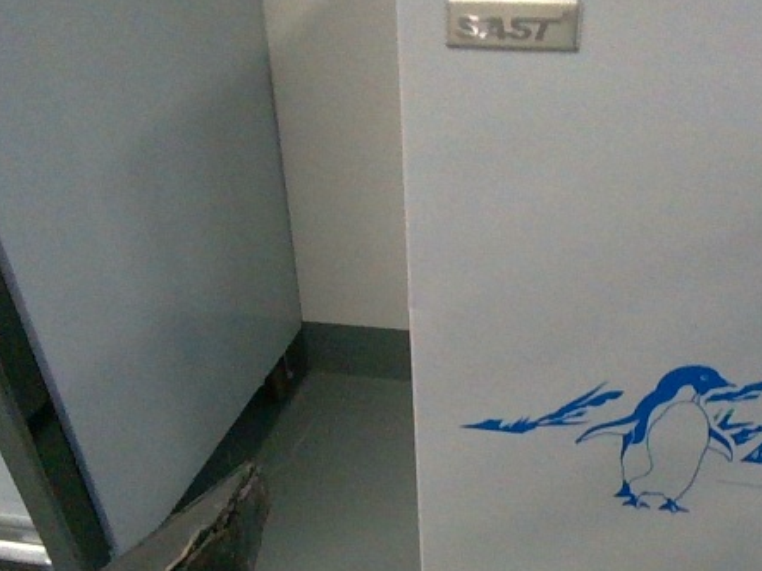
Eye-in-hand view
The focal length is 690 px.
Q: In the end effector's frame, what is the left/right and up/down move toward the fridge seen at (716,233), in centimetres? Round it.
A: Move 13 cm to the right and 7 cm down.
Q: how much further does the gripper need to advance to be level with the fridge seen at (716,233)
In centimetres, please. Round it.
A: Around 30 cm to go.
